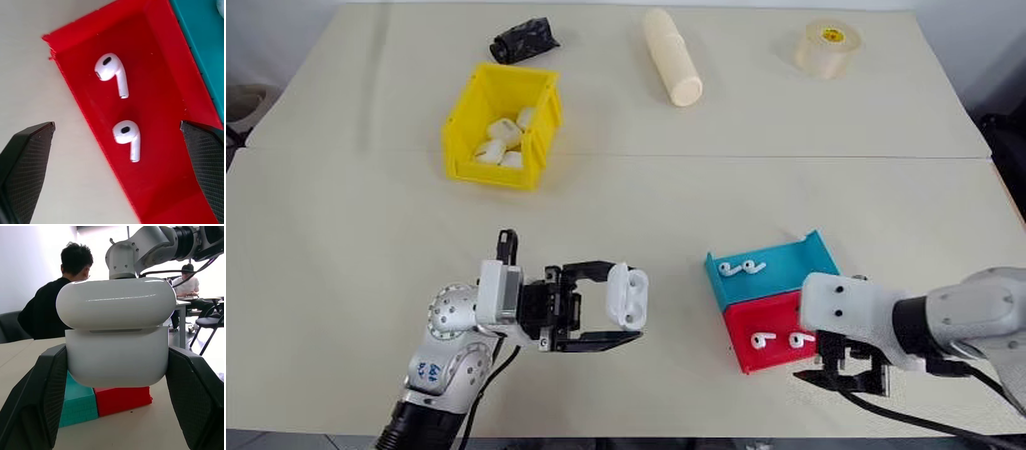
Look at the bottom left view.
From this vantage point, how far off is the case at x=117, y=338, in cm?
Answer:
8.5 cm or so.
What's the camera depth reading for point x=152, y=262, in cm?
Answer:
34.4 cm.
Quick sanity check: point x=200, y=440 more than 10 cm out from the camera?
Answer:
No.
